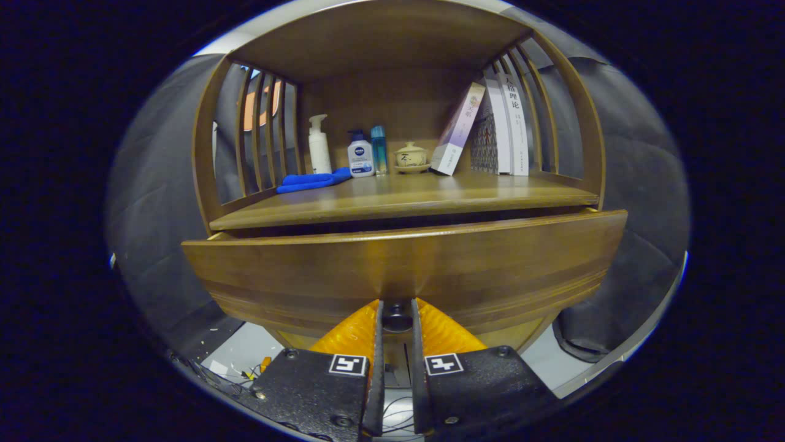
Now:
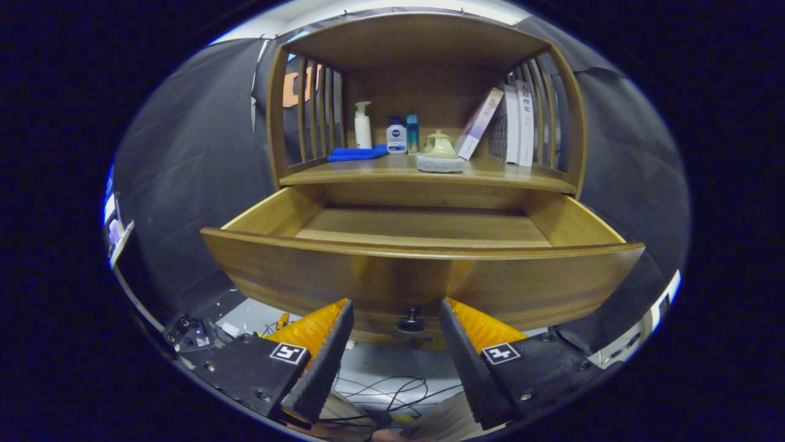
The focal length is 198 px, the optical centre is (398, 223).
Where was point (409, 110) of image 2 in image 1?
[374, 121]
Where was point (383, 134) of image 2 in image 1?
[344, 154]
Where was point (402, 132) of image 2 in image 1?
[367, 150]
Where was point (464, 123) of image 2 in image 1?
[441, 131]
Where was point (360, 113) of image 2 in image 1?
[315, 129]
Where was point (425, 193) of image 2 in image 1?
hidden
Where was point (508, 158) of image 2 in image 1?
[500, 168]
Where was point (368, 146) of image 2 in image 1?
[326, 170]
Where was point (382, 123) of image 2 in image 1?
[343, 141]
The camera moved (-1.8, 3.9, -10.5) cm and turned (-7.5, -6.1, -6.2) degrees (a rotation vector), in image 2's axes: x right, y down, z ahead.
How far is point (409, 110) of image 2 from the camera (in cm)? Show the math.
Match in image 1: (374, 121)
Lens distortion: too large to triangulate
Depth ≈ 51.0 cm
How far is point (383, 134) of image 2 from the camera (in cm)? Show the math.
Match in image 1: (344, 154)
Lens distortion: too large to triangulate
Depth ≈ 56.6 cm
